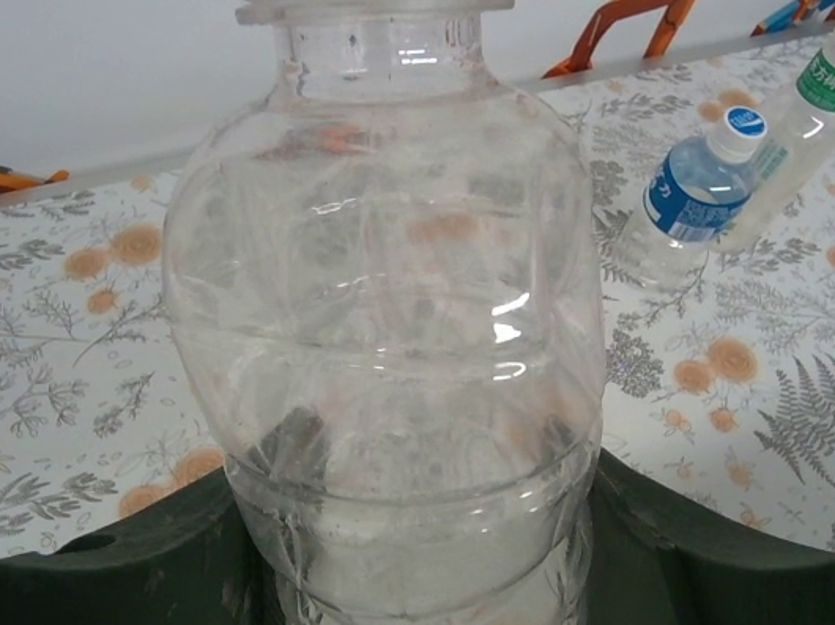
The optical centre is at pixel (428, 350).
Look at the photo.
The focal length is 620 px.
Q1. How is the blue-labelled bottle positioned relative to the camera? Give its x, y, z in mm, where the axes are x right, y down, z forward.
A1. [187, -113, 417]

